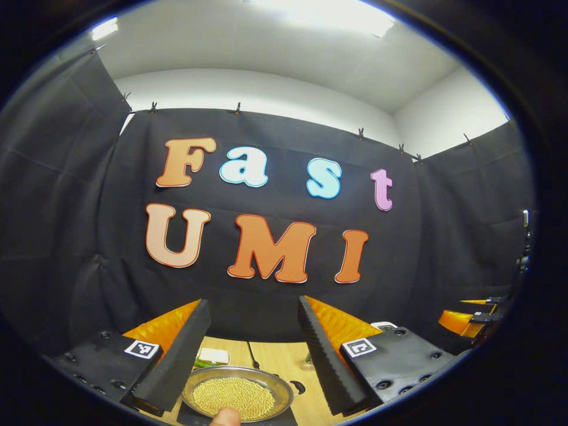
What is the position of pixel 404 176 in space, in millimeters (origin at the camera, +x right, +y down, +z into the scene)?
(662, -216, 857)

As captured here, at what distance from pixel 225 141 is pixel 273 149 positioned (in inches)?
7.88

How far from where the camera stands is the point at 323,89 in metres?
1.960

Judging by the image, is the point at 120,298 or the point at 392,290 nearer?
the point at 120,298

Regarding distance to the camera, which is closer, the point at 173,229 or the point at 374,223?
the point at 173,229

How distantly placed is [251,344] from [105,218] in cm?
88.5

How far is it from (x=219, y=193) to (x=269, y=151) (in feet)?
0.896

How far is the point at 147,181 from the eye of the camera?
60.4cm

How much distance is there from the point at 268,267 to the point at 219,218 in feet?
0.916

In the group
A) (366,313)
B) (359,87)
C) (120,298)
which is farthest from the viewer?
(359,87)

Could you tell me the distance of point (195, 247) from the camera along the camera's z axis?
0.626m

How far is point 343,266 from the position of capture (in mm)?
758

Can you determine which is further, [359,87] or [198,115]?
[359,87]

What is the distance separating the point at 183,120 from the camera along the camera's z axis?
2.213ft

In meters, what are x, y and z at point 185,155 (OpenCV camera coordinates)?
(-0.381, -0.265, 0.644)

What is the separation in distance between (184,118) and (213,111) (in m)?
0.140

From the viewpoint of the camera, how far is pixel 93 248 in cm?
49.1

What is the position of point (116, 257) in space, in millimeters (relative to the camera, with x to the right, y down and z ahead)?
(-688, 220, 542)

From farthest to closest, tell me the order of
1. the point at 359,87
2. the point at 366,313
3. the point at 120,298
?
the point at 359,87, the point at 366,313, the point at 120,298

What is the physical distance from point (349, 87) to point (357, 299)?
2.797 meters

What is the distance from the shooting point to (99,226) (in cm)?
52.4

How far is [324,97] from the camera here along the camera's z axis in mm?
1923

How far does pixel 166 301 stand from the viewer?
578 mm
